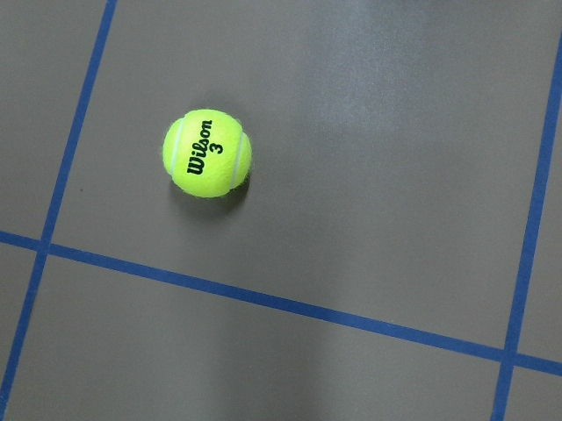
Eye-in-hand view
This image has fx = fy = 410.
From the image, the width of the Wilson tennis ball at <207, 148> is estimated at 6.3 cm.
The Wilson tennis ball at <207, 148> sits 29.2 cm from the camera.
